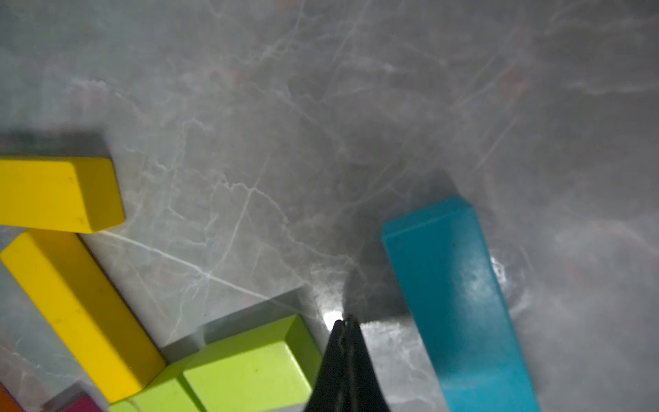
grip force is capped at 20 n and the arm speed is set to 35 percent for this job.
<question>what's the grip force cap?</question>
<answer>20 n</answer>
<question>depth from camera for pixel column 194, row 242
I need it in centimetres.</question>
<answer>10.8</answer>
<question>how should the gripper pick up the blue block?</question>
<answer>grip it across its narrow sides</answer>
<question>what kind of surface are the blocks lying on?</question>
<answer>a grey marbled surface</answer>
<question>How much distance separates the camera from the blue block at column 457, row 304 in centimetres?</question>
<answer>7.5</answer>
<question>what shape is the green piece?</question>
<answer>it's a rectangular block with straight edges.</answer>
